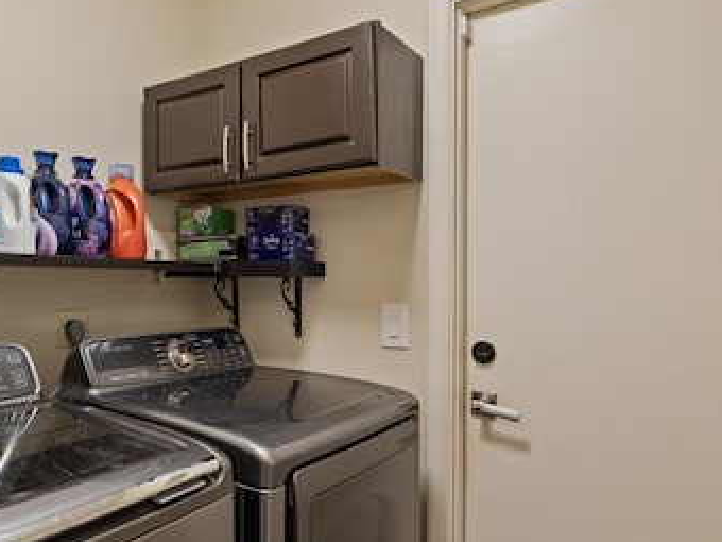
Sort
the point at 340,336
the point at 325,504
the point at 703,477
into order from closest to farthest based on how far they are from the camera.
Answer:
1. the point at 325,504
2. the point at 703,477
3. the point at 340,336

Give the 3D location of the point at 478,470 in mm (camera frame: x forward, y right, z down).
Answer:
(1847, 337, 601)

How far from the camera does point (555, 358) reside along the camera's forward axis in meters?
1.76

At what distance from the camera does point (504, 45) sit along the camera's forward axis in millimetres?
1859

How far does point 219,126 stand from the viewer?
186cm

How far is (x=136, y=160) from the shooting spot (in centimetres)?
203

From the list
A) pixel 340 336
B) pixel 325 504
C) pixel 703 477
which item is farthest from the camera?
pixel 340 336

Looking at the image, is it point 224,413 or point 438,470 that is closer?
point 224,413

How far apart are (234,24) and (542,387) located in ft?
5.40

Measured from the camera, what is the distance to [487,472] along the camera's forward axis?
1.84m

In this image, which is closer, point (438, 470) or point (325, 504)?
point (325, 504)

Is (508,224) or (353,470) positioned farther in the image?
(508,224)

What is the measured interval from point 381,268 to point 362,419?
623 millimetres

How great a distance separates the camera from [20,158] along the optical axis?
162 centimetres

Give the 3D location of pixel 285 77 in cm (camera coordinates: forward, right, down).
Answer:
(176, -23, -55)

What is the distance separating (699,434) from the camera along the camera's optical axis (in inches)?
63.3

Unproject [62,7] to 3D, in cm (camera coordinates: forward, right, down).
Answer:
(178, -93, -81)

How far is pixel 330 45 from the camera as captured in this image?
1685mm

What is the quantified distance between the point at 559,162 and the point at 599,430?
727 mm

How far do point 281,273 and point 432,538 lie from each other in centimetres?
92

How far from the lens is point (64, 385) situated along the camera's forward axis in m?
1.49

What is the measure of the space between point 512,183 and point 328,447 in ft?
3.17

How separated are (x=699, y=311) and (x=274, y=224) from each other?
1.17m
